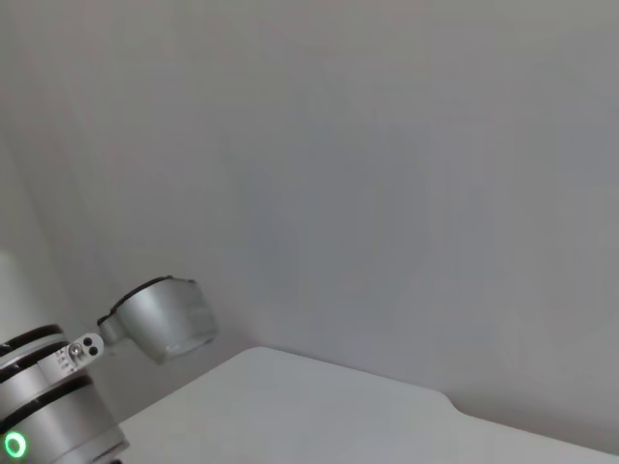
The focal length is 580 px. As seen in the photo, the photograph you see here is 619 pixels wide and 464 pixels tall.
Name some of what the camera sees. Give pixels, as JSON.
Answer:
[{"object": "plain grey wall", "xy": [387, 175]}]

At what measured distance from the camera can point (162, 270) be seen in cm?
101.9
